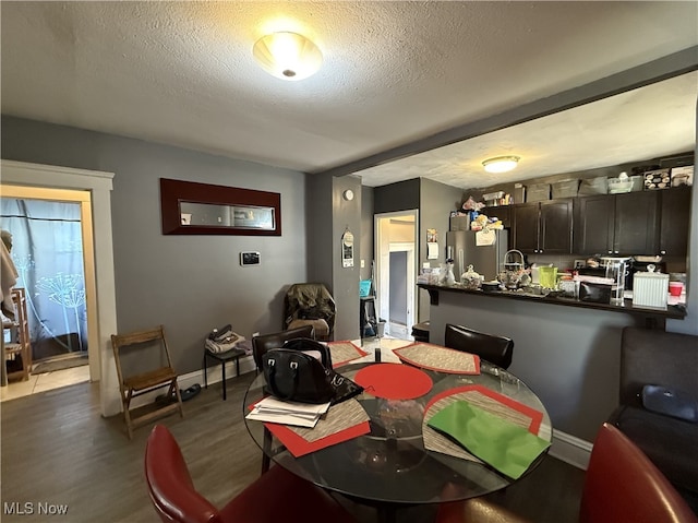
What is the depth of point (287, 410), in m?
1.228
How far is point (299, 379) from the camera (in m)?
1.276
